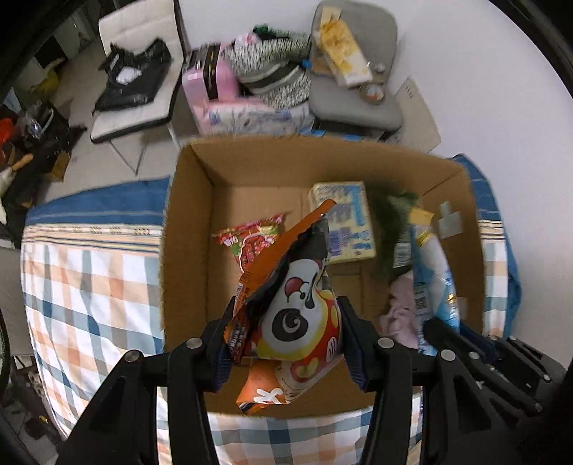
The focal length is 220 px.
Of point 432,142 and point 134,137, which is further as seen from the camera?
point 134,137

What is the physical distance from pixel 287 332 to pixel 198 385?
0.04 metres

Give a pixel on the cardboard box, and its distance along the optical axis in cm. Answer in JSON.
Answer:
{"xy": [190, 222], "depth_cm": 21.4}

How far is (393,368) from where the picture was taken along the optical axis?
0.200 ft

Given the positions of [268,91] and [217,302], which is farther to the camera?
[268,91]

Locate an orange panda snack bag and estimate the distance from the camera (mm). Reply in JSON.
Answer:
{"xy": [297, 308], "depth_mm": 84}

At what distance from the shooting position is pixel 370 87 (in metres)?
0.66

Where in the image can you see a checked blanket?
(90,279)

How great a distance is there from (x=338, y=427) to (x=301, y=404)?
7.27 inches

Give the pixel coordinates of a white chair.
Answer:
(138, 27)

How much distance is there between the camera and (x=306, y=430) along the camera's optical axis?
0.24 metres

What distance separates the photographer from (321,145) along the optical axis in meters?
0.20

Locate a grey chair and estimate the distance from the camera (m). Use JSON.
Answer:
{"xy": [354, 93], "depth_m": 0.701}

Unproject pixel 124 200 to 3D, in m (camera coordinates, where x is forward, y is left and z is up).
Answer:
(0.264, 0.252, 0.065)

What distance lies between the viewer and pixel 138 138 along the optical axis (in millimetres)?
1028

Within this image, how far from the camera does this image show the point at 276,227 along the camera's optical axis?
0.26 metres

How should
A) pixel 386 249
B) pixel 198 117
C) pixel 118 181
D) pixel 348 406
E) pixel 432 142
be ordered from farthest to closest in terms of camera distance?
pixel 118 181
pixel 198 117
pixel 432 142
pixel 386 249
pixel 348 406

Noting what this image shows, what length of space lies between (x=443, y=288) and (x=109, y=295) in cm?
39.3

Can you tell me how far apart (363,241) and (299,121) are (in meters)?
0.74

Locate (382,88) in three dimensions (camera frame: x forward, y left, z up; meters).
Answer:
(0.670, -0.378, 0.628)

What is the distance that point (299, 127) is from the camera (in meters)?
0.83

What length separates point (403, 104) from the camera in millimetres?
709
